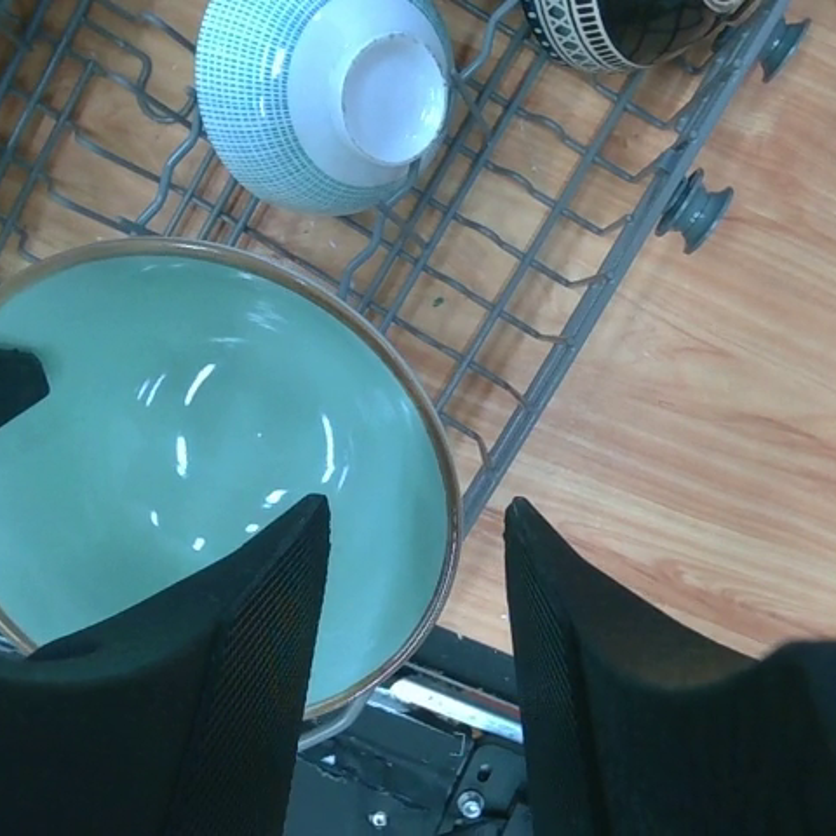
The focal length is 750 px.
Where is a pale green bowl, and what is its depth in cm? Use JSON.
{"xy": [232, 401], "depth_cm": 18.1}
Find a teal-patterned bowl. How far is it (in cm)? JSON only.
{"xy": [319, 70], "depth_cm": 26.9}
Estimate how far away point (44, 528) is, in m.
0.181
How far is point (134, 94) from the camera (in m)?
0.361
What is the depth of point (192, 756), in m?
0.067
